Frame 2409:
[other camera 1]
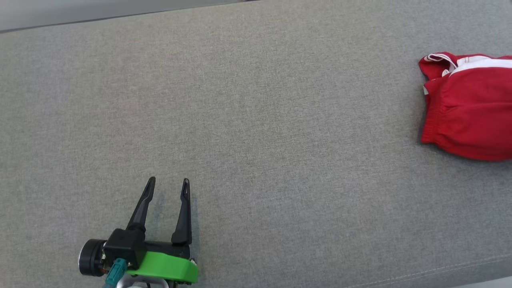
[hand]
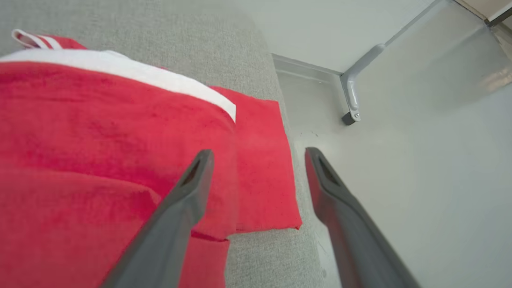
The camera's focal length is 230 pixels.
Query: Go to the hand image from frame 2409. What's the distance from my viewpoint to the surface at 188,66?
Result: By my estimate, the surface at 188,66 is 250 mm from the camera.
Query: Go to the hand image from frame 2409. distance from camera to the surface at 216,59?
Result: The camera is separated from the surface at 216,59 by 278 mm.
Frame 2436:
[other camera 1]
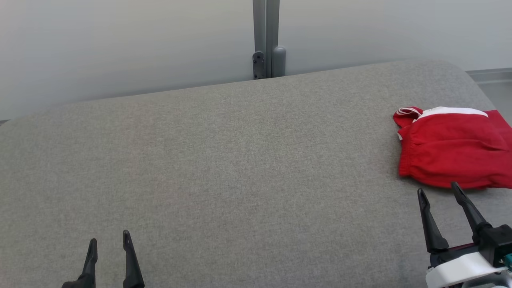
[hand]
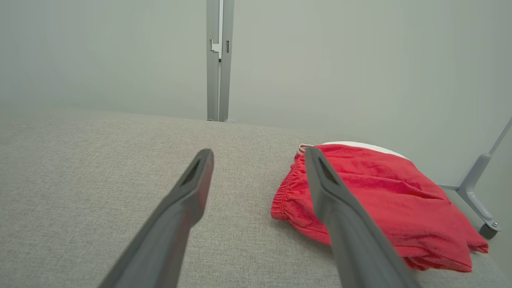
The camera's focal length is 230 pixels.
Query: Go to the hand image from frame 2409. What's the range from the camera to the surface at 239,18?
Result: From the lens, the surface at 239,18 is about 350 mm away.
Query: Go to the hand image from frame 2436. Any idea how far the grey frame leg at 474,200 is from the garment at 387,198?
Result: The segment joining the grey frame leg at 474,200 and the garment at 387,198 has a length of 976 mm.
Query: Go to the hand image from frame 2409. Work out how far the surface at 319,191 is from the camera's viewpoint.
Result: By my estimate, the surface at 319,191 is 86 mm from the camera.
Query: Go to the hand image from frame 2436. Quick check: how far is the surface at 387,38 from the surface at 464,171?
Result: Taking depth into account, the surface at 387,38 and the surface at 464,171 are 619 mm apart.
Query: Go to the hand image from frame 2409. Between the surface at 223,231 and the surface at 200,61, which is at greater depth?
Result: Between the surface at 223,231 and the surface at 200,61, the object deeper in the scene is the surface at 200,61.
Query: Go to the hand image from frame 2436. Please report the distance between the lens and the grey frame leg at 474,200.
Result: From where the picture was taken, the grey frame leg at 474,200 is about 887 mm away.
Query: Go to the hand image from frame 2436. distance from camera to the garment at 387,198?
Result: In camera coordinates, the garment at 387,198 has a depth of 243 mm.
